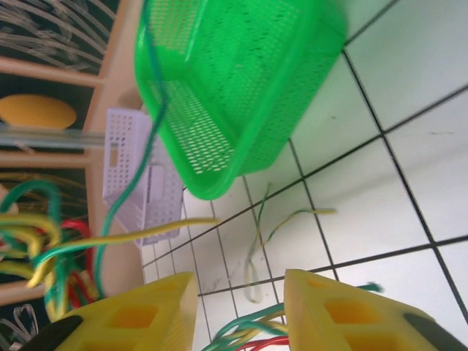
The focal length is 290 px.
How should the jaws travel relative to themselves to get to the green basket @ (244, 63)? It needs 1.2 cm to the right, 3.5 cm up and 37.3 cm forward.
